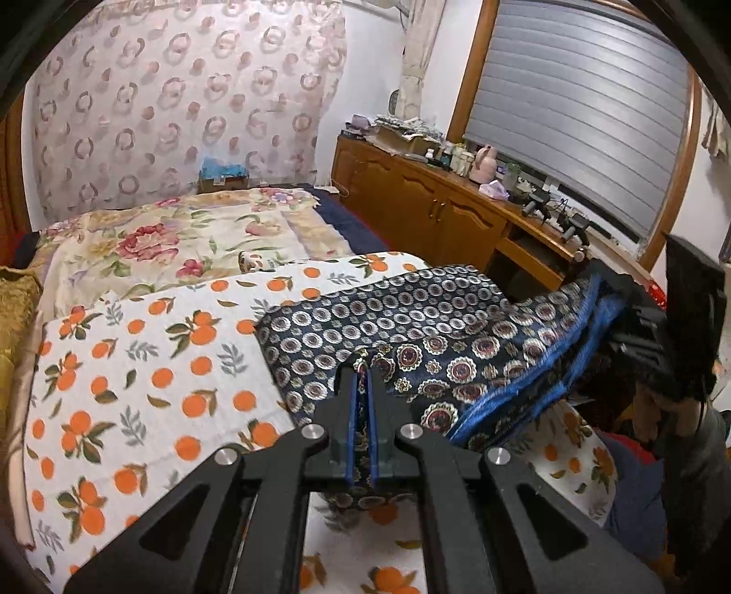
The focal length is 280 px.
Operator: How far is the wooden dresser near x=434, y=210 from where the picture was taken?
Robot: Relative to the camera, the wooden dresser near x=434, y=210 sits at a depth of 55.2 in.
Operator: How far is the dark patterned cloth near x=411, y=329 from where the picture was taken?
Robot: Relative to the camera, the dark patterned cloth near x=411, y=329 sits at a depth of 10.7 in.
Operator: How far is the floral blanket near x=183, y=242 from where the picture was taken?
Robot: Relative to the camera, the floral blanket near x=183, y=242 sits at a depth of 31.4 in.
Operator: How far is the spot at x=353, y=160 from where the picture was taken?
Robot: Relative to the camera, the spot at x=353, y=160 sits at a depth of 73.2 in.
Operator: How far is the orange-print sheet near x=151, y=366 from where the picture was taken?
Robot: Relative to the camera, the orange-print sheet near x=151, y=366 sits at a depth of 7.6 in.
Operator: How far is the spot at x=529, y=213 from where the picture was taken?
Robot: Relative to the camera, the spot at x=529, y=213 sits at a depth of 42.4 in.
